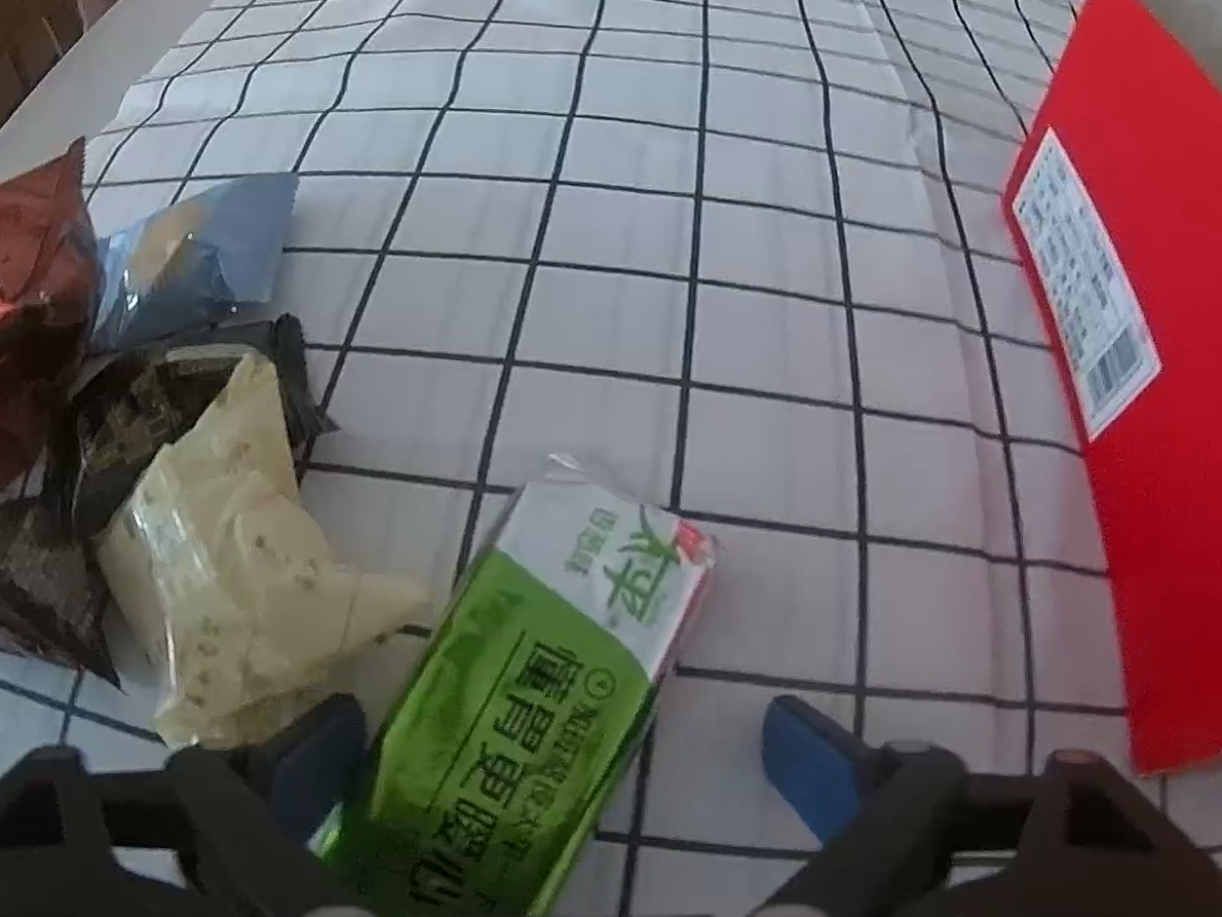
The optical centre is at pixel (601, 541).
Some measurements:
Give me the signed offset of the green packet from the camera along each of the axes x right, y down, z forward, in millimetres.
(-9, 33, 144)
